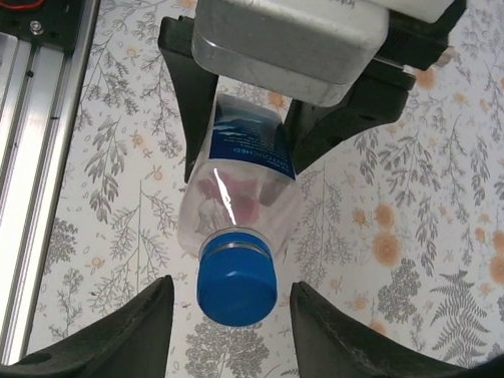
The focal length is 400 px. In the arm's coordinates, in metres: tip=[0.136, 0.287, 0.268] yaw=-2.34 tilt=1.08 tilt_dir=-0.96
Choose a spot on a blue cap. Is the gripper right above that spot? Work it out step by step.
Blue cap: at (237, 278)
Spot straight below the gripper: (231, 289)
Error right in the picture: about -0.002 m
Error up in the picture: about 0.004 m
Picture right, in the arm's axes = (cos(yaw), sin(yaw)) = (cos(-2.34), sin(-2.34)) = (-0.696, -0.718)
Picture up, in the arm's axes = (-sin(yaw), cos(yaw)) = (0.718, -0.696)
Move = error right * picture right + error up * picture up = -0.002 * (-0.696, -0.718) + 0.004 * (0.718, -0.696) = (0.004, -0.001) m
Goal = tip + move = (0.136, 0.287) + (0.004, -0.001) = (0.140, 0.286) m
Distance to move = sqrt(0.004^2 + (-0.001)^2) = 0.004 m
Lined up (within 0.02 m)? 0.004 < 0.02, so yes
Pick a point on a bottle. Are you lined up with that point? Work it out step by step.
Bottle: at (241, 200)
Spot straight below the gripper: (231, 289)
Error right in the picture: about 0.007 m
Error up in the picture: about 0.037 m
Picture right, in the arm's axes = (cos(yaw), sin(yaw)) = (cos(-2.34), sin(-2.34)) = (-0.696, -0.718)
Picture up, in the arm's axes = (-sin(yaw), cos(yaw)) = (0.718, -0.696)
Move = error right * picture right + error up * picture up = 0.007 * (-0.696, -0.718) + 0.037 * (0.718, -0.696) = (0.022, -0.031) m
Goal = tip + move = (0.136, 0.287) + (0.022, -0.031) = (0.158, 0.256) m
Distance to move = sqrt(0.022^2 + (-0.031)^2) = 0.038 m
Lined up (within 0.02 m)? 0.038 >= 0.02, so no
